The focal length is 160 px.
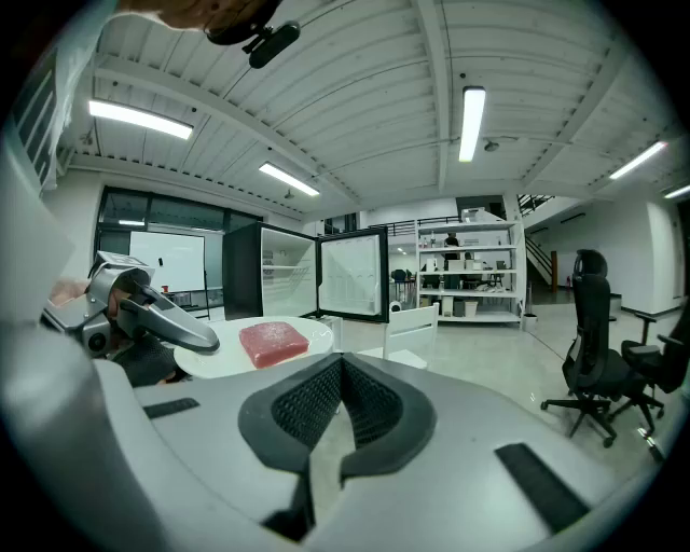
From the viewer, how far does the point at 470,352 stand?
163.3cm

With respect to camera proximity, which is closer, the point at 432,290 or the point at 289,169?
the point at 289,169

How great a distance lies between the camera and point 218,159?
1.870 metres

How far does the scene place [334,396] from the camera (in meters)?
0.093

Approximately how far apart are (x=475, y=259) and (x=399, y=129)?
97.06 inches

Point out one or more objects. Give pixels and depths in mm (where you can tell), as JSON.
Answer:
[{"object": "white chair", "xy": [415, 328]}, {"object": "black fridge", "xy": [260, 268], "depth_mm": 620}]

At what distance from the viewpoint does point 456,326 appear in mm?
2519

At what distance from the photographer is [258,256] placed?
24.07 inches

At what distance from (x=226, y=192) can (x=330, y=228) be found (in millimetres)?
2812

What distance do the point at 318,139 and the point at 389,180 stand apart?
1691 millimetres

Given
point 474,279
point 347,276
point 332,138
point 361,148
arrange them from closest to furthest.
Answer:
point 347,276, point 332,138, point 361,148, point 474,279

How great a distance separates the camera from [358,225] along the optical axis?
4.555 meters

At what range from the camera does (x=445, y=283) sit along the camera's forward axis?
315.8 cm

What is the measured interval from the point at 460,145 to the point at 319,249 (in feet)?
6.804

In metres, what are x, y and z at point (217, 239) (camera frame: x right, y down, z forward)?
(-2.859, -0.804, 3.114)

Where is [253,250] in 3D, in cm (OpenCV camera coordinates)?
(-36.5, -10.1, 61.2)

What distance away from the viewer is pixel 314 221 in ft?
14.508

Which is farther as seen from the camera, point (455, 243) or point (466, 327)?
point (455, 243)
